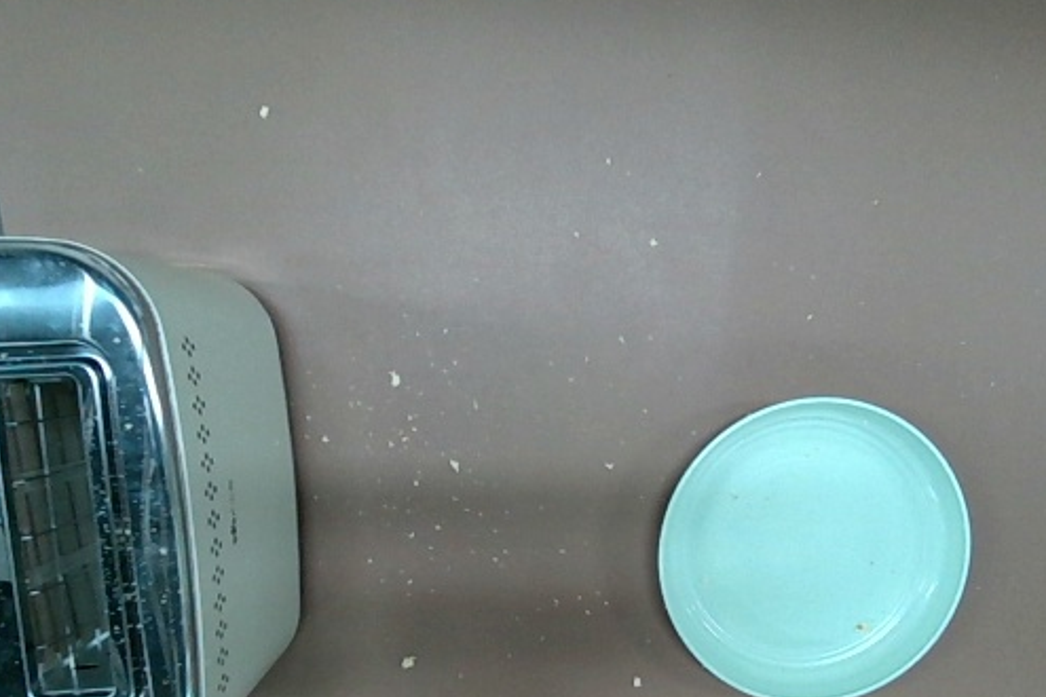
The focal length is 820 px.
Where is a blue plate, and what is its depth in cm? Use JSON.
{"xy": [814, 548], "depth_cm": 53.2}
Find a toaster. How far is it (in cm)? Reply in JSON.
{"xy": [53, 520], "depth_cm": 36.2}
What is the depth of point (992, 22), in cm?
49.7
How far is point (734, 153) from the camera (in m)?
0.50
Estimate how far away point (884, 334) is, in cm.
52.0
